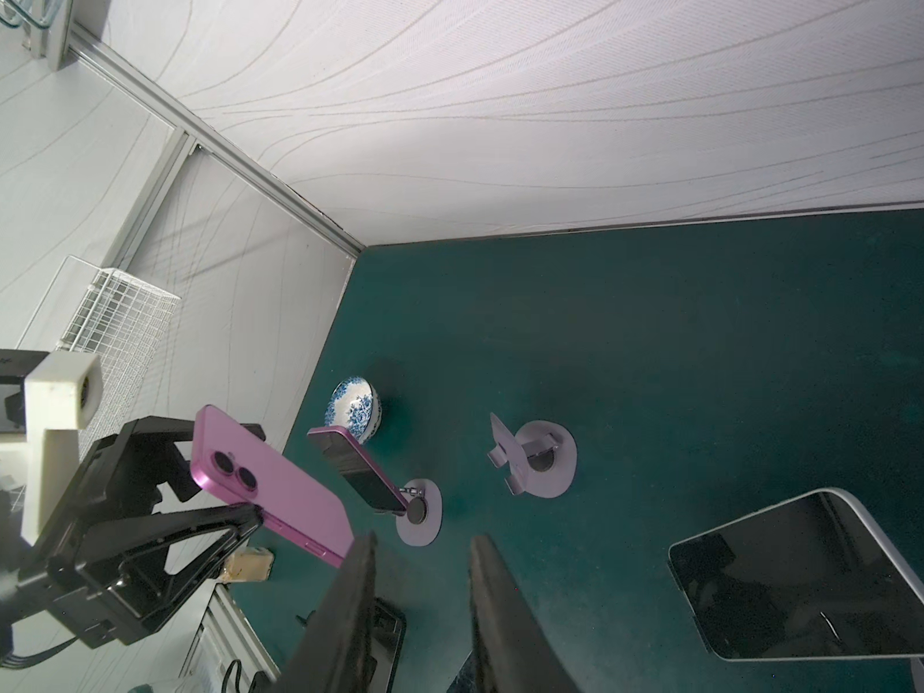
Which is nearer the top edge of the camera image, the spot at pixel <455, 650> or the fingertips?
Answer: the fingertips
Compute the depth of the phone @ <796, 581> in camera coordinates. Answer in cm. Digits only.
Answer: 24.0
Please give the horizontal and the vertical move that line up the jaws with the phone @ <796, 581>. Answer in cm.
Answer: right 23.4 and down 14.5
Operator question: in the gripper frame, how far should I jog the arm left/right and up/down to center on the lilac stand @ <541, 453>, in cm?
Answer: right 14.7 and down 23.1
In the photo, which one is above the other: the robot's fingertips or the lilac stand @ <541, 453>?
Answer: the lilac stand @ <541, 453>
